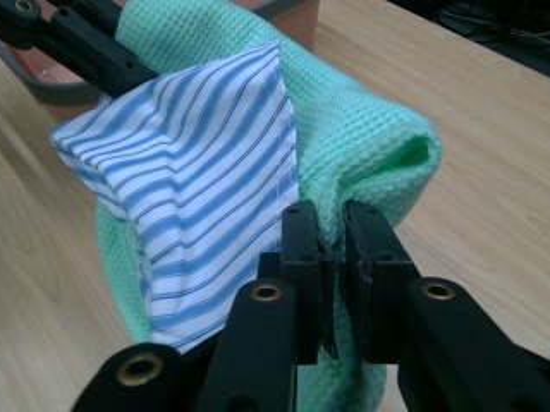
(1) How much distance separates the camera from the surface at (518, 278)? Use a full sentence.
Solution: In camera coordinates, the surface at (518, 278) has a depth of 249 millimeters.
(2) Could you estimate how far the surface at (11, 301) is from the camera? Use a full sentence.
Solution: The camera is separated from the surface at (11, 301) by 254 millimeters.
(3) What's the camera's distance to the surface at (377, 237)? Use a full sentence.
Solution: The distance from the camera to the surface at (377, 237) is 82 millimeters.
(4) Less than 140 millimeters between the lens and the surface at (21, 210)?
Solution: no
(5) What is the true 3D distance from the surface at (540, 222) to the surface at (518, 278)? Use a full sentence.
Solution: The real-world distance between the surface at (540, 222) and the surface at (518, 278) is approximately 58 millimeters.
